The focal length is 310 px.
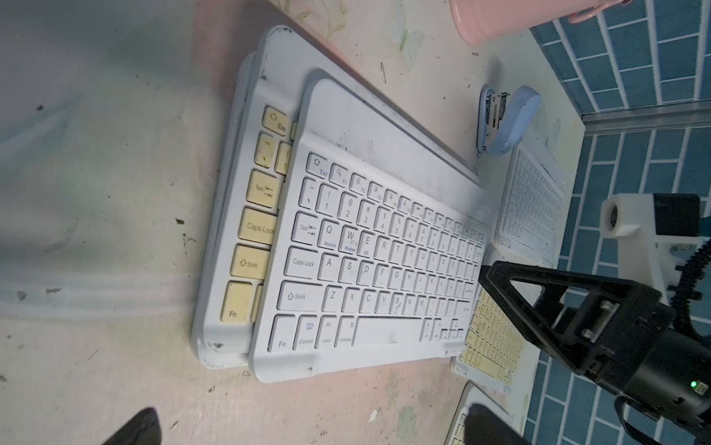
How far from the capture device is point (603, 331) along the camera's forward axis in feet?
0.67

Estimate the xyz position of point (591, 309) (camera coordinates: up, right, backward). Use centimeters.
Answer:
(-5.0, 14.4, -21.3)

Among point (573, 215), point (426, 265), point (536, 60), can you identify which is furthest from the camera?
point (573, 215)

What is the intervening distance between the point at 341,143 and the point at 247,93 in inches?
2.11

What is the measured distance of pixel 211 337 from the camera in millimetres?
132

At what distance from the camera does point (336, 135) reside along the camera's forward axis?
0.540ft

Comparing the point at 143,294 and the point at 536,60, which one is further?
the point at 536,60

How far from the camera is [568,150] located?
0.59 meters

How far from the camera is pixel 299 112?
15.1 cm

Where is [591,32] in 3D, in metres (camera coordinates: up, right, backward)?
(0.228, 0.297, -0.452)

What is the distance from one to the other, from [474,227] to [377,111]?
6.21 inches

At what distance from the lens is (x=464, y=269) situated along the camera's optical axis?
300 mm

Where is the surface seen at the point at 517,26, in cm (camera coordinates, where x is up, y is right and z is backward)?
(14.7, 12.6, -27.4)

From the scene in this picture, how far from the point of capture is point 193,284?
5.60 inches

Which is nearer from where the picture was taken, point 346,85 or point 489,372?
point 346,85

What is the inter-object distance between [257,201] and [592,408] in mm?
790

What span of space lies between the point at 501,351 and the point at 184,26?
0.52 m

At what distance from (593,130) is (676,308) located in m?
0.57

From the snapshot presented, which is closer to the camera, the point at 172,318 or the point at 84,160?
the point at 84,160

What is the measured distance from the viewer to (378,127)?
18.6cm

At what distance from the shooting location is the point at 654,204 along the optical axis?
24.0 cm

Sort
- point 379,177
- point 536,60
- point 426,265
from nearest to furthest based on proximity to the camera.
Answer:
1. point 379,177
2. point 426,265
3. point 536,60

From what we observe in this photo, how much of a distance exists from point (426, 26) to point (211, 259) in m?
0.23
